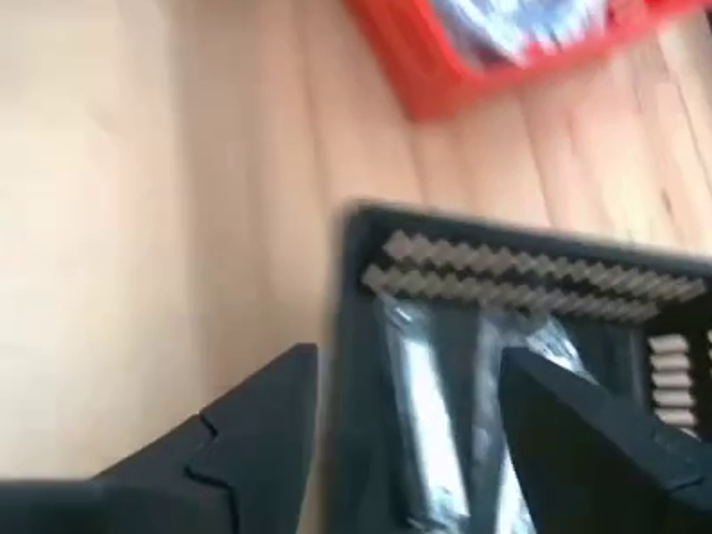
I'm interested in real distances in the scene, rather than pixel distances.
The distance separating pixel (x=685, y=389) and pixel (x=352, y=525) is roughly 13.2 cm.
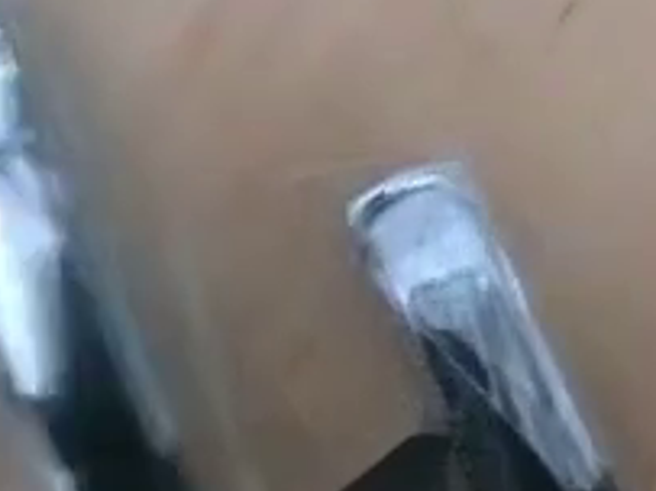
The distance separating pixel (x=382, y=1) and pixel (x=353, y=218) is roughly 2.2 cm.
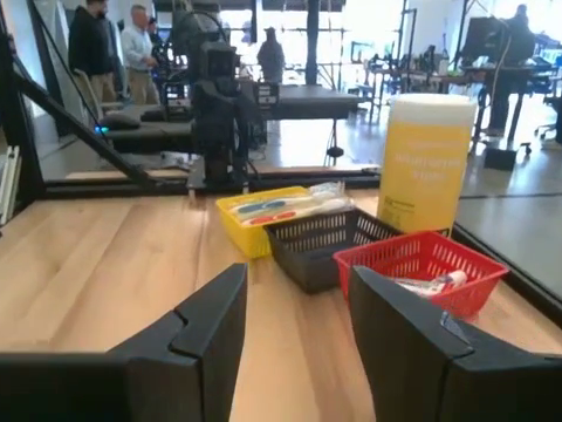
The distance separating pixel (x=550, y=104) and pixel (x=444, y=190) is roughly 458.4 cm.
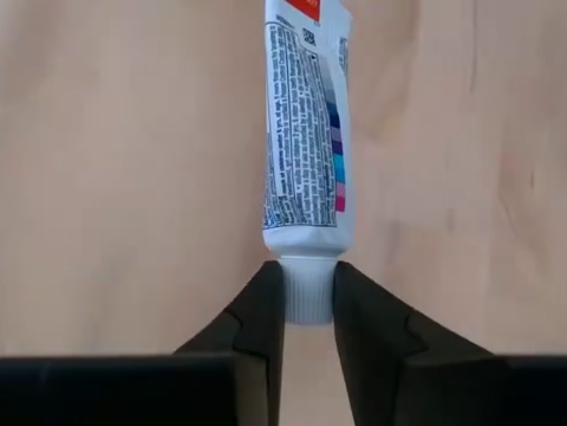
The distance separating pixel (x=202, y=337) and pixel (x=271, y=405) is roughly 2.0 cm.
